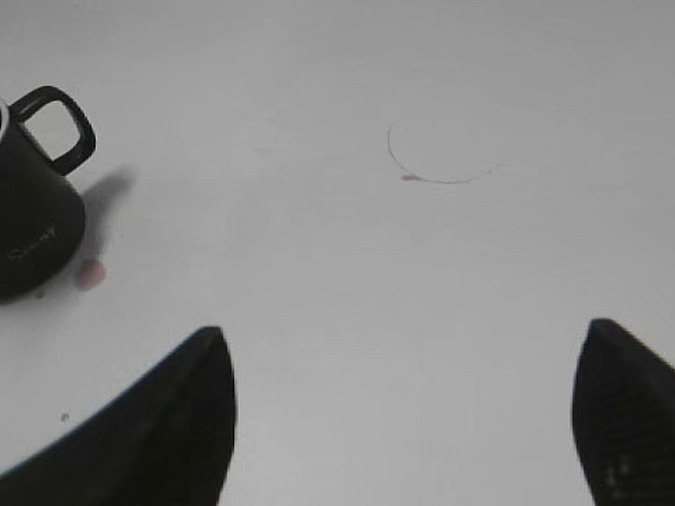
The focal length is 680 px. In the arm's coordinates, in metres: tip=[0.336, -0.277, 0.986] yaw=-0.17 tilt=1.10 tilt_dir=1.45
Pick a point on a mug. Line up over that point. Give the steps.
Mug: pixel (17, 212)
Going straight down, the gripper lands: below the image
Gap right in the image ≈ -0.210 m
Gap up in the image ≈ 0.176 m
Image right, in the arm's axes = (cos(yaw), sin(yaw)) = (cos(-0.17), sin(-0.17)) = (0.986, -0.169)
Image up, in the arm's axes = (-sin(yaw), cos(yaw)) = (0.169, 0.986)
Move = gap right · image right + gap up · image up = -0.210 · (0.986, -0.169) + 0.176 · (0.169, 0.986) = (-0.177, 0.209) m
New position = tip + move = (0.336, -0.277) + (-0.177, 0.209) = (0.159, -0.068) m
Length of the move = √((-0.177)² + 0.209²) = 0.274 m
Lined up to begin with (within 0.02 m)? 0.274 ≥ 0.02, so no
